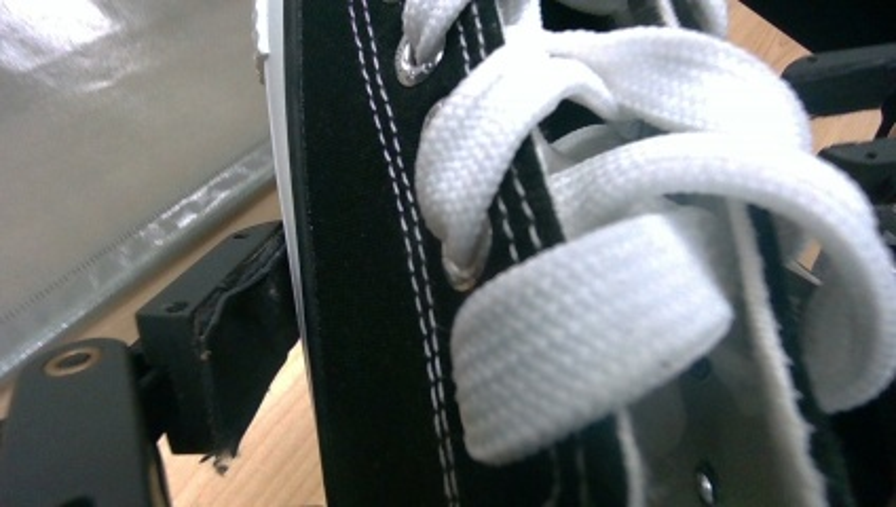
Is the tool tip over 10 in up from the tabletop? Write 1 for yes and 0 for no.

0

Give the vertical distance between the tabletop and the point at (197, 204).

0.0 in

